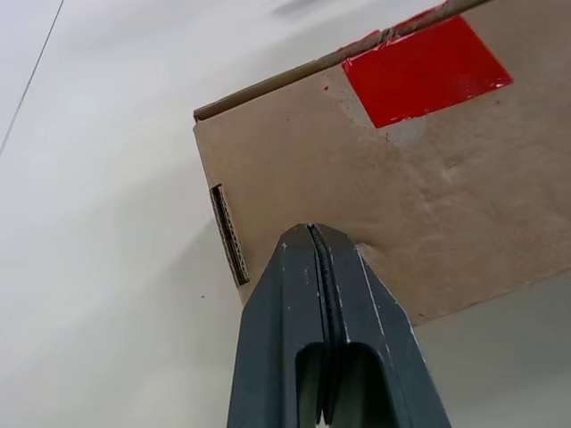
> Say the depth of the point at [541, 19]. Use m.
The camera sees the point at [541, 19] at a depth of 0.116 metres.
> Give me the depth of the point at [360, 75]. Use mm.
The point at [360, 75] has a depth from the camera of 121 millimetres.
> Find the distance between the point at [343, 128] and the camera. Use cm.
From the lens, the point at [343, 128] is about 11.5 centimetres away.
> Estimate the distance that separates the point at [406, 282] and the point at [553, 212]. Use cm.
Taking depth into account, the point at [406, 282] and the point at [553, 212] are 4.3 centimetres apart.
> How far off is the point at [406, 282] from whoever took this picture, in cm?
The point at [406, 282] lies at roughly 9.4 centimetres from the camera.
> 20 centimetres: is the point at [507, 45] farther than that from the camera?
Nope
